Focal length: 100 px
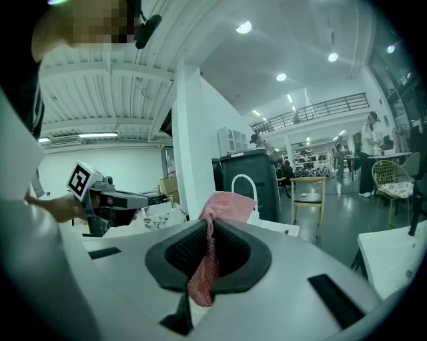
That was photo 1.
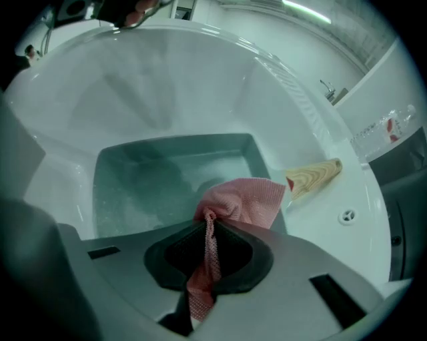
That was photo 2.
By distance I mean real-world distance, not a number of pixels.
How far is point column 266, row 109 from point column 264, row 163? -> Around 0.13 m.
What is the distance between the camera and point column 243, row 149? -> 0.15 m, roughly.
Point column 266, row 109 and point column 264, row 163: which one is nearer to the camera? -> Going with point column 264, row 163.
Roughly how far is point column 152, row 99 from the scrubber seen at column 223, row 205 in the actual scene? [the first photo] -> roughly 2.78 m
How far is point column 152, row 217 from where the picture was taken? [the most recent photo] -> 0.10 m from the camera.
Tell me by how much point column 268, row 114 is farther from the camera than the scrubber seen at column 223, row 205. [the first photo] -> Around 4.91 m, I think.
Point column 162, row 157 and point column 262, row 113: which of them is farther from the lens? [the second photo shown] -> Point column 262, row 113 lies farther out.
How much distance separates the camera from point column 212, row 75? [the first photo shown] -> 2.58 m from the camera.
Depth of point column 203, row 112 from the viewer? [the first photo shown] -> Its depth is about 1.03 m.
